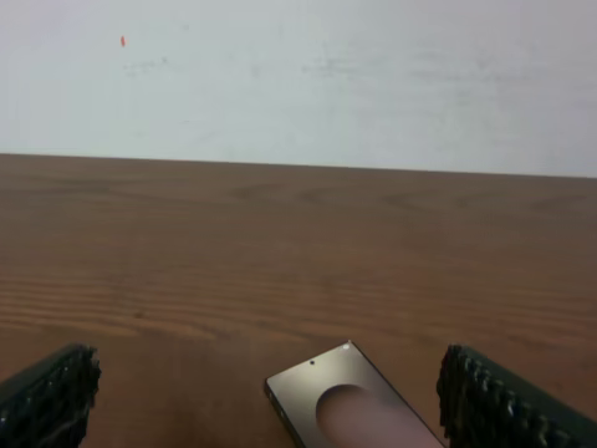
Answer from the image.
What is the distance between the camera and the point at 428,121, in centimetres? 62 cm
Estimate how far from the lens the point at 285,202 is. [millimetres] 529 mm
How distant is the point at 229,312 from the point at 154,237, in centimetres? 15 cm
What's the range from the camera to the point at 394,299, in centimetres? 37 cm
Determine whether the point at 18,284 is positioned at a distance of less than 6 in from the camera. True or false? False
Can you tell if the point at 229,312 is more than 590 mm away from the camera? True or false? False
